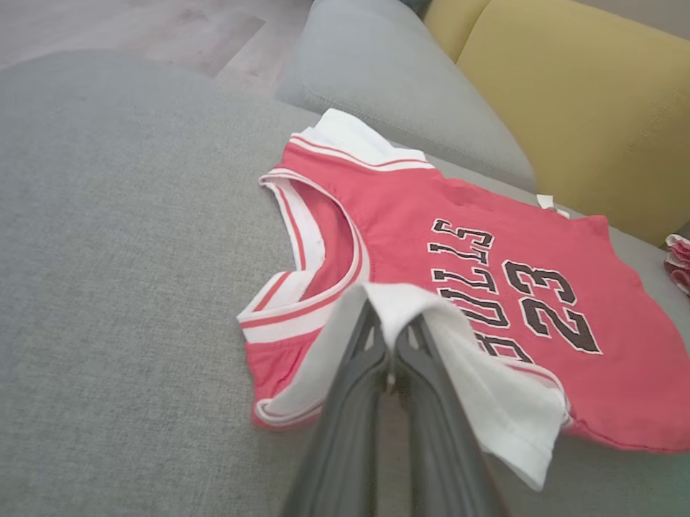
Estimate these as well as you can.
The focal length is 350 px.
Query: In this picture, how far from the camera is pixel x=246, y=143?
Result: 33.1 cm
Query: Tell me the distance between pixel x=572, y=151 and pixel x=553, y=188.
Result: 8.5 cm
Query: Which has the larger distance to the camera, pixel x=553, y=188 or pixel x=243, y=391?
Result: pixel x=553, y=188
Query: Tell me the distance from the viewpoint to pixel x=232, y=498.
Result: 15.4 cm
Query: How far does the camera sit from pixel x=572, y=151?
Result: 71.2 cm
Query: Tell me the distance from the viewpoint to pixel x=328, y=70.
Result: 67.7 cm
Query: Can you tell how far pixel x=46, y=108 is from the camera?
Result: 29.3 cm
